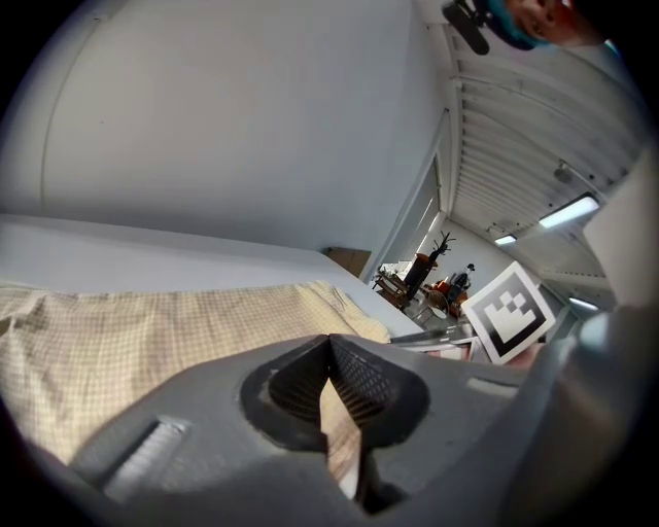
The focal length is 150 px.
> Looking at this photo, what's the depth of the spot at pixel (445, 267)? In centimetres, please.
412.8 centimetres or so.
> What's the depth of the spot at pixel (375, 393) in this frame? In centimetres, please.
5.9 centimetres, roughly.
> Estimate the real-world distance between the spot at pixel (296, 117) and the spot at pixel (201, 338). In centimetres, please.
~58.0 centimetres
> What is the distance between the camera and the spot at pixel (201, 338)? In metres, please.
Roughly 0.127 metres.
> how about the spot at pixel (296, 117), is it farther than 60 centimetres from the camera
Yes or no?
No
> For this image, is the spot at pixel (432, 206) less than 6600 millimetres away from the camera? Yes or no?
Yes
